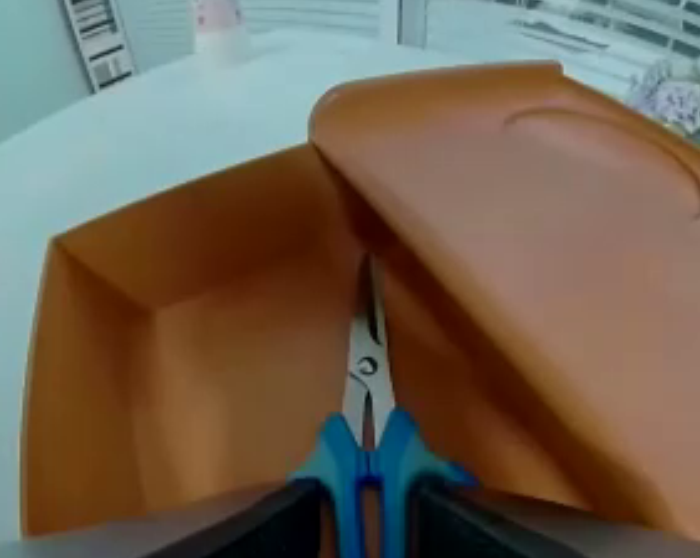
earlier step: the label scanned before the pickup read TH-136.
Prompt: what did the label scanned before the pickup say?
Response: it said TH-136.

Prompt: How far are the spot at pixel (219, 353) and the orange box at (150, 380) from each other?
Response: The estimated distance from the orange box at (150, 380) to the spot at pixel (219, 353) is 3 centimetres.

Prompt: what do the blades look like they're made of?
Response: they look like they're made of metal.

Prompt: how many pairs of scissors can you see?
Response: there's just one pair of scissors.

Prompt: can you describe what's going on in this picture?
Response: a gripper at the bottom edge is by a blue-handled tool with metal blades, which points into an open orange-brown container. the lid sits at an angle over the right side, and it's all on a pale surface. there are some blurry things in the background, including slats at the top right.

